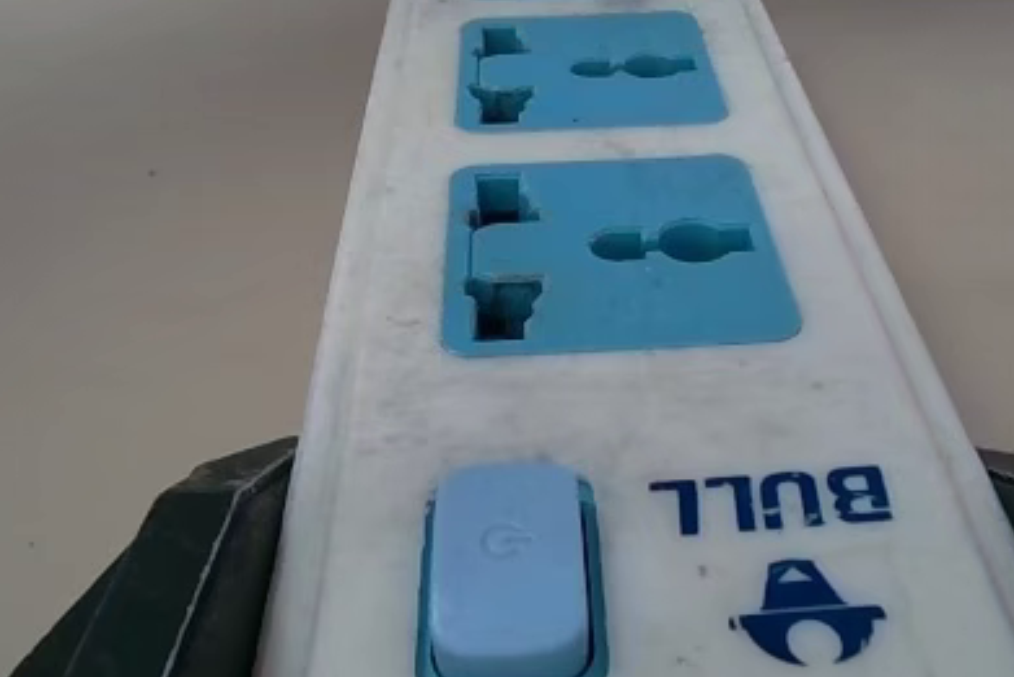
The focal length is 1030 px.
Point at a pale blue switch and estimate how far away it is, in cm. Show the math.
Location: (509, 610)
Edges: (429, 578), (587, 578)
Apparent size = 587 - 429 = 158 px
True size: about 1.1 cm
Distance from the camera = focal length * true size / apparent size = 1030 * 1.1 / 158 = 7.2 cm
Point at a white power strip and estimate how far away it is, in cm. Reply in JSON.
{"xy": [820, 675], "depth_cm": 6.8}
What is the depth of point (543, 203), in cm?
11.2
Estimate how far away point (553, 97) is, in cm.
13.2
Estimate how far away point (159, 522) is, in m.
0.074
